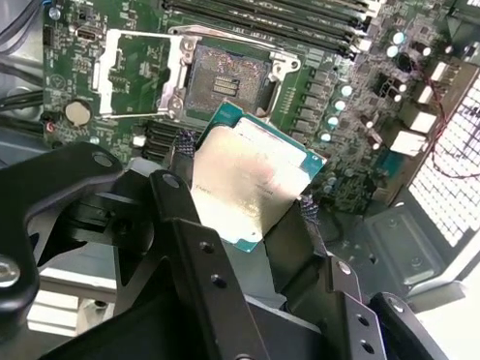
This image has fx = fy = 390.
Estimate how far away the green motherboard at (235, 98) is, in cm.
31.5
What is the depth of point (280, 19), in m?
0.27
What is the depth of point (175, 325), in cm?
7.2
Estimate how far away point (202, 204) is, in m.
0.15
